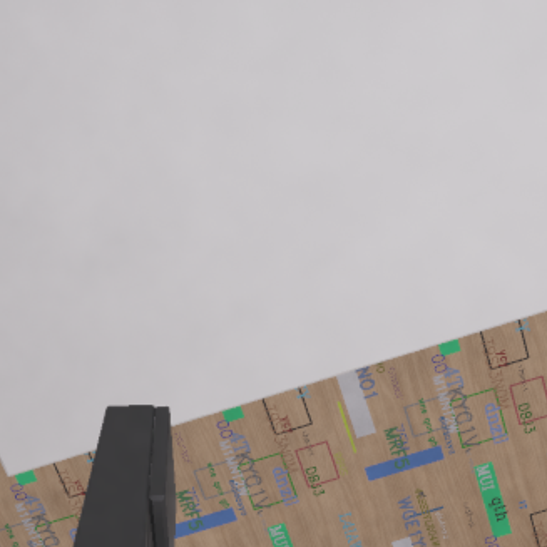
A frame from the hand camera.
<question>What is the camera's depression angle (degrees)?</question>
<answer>69°.</answer>
